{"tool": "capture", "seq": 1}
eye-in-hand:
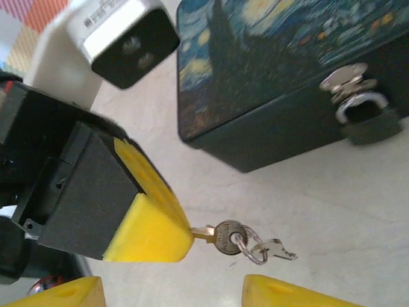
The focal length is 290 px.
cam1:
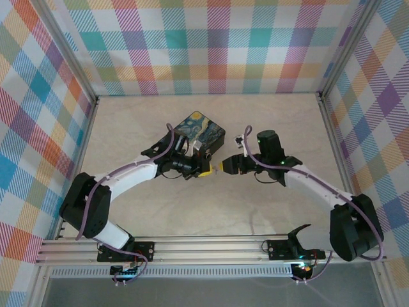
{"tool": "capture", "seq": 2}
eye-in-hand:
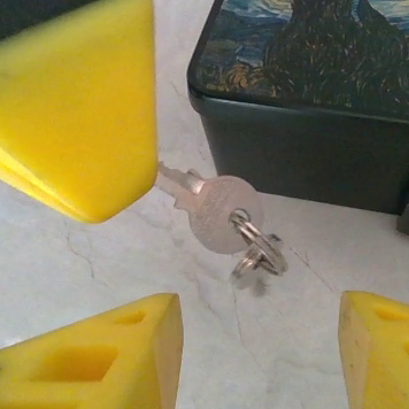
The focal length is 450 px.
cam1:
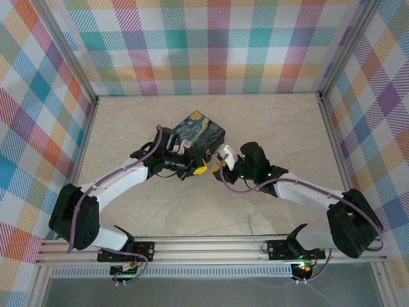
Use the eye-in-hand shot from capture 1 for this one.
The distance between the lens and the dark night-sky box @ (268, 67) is 195 mm.
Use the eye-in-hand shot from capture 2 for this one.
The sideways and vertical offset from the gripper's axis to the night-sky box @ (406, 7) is 71 mm to the right and 38 mm up.
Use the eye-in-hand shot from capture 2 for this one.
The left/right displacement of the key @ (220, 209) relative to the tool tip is 8 mm to the left.
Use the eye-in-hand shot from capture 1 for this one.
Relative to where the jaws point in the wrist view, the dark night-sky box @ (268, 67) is 54 mm up.
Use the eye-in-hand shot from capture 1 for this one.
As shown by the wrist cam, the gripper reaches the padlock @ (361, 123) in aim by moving up.
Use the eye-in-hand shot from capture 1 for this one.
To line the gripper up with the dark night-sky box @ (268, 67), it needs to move 65 mm to the right.
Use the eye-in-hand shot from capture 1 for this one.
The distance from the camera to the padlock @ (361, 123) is 190 mm.
